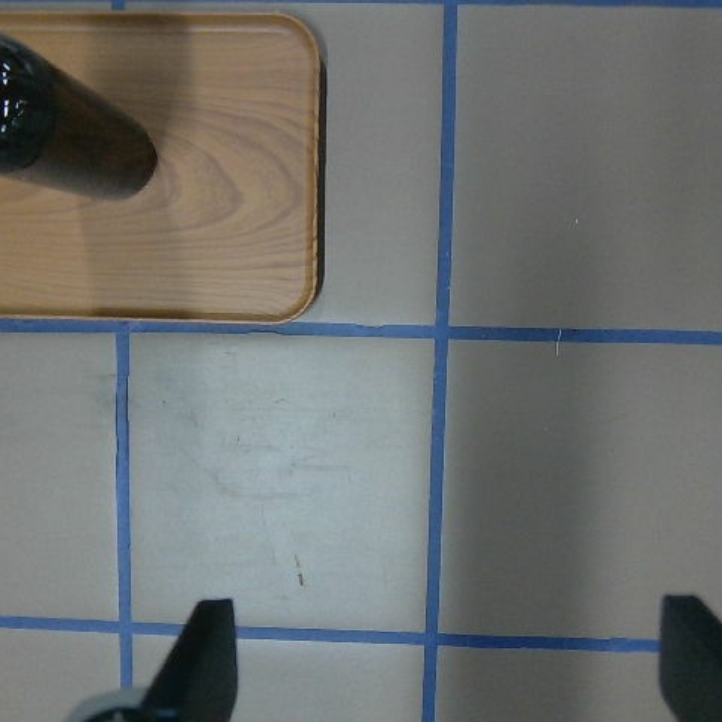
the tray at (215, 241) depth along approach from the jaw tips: 369 mm
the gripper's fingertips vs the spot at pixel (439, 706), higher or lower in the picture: Higher
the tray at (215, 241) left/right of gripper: Left
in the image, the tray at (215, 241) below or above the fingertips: Above
